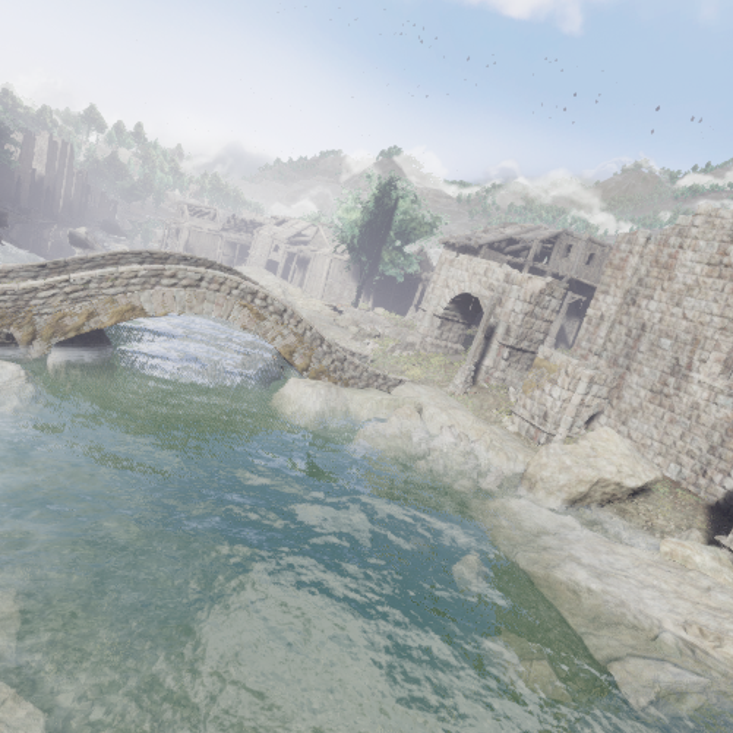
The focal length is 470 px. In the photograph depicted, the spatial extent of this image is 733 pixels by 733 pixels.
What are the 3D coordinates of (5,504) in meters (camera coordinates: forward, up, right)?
(9.79, -2.93, -7.68)

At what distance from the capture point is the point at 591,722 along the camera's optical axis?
8354mm

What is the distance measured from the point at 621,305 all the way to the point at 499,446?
26.7 ft

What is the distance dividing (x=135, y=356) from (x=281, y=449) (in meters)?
9.95

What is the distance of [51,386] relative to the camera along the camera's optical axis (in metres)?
14.9

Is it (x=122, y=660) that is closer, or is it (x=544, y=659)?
(x=122, y=660)

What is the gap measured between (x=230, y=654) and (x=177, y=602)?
155 centimetres

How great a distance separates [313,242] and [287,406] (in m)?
40.7

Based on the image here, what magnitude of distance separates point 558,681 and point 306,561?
5.64 metres

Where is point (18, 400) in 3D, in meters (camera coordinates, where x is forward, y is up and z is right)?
(12.87, -0.94, -9.69)

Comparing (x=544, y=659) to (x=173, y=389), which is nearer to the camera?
(x=544, y=659)

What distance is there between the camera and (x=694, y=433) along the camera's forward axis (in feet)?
55.3

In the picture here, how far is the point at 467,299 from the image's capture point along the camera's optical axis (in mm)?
28179

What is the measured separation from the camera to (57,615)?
7.80m

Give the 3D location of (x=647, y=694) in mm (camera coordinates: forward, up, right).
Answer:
(8587, -6035, 5169)

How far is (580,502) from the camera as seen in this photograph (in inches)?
598

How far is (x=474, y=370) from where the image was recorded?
82.9ft

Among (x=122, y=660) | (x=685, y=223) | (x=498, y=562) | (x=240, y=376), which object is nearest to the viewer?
(x=122, y=660)

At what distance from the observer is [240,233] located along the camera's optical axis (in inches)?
3033

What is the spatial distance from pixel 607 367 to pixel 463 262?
10804 millimetres

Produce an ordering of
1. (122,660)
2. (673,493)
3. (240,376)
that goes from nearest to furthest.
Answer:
(122,660) < (673,493) < (240,376)

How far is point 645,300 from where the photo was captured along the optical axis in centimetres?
1910

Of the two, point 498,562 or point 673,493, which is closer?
point 498,562
